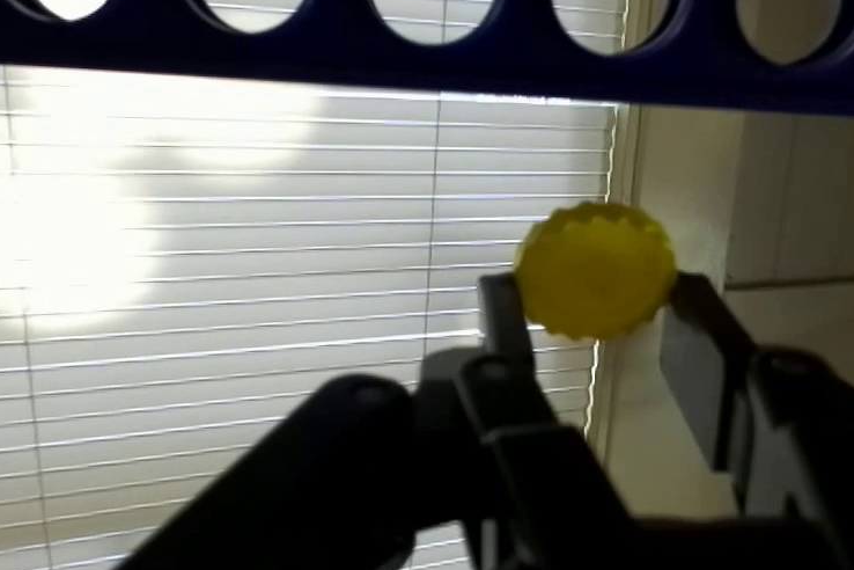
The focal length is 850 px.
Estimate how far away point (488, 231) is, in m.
0.759
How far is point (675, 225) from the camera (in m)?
0.805
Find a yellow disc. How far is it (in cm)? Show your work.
Pixel: (596, 261)
Edge pixels: (577, 207), (614, 336)
Apparent size = √((614 - 577)² + (336 - 207)²) = 134 px
True size ≈ 2.7 cm
Depth = focal length × true size / apparent size = 850 × 2.7 / 134 = 17.1 cm
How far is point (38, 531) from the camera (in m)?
0.663
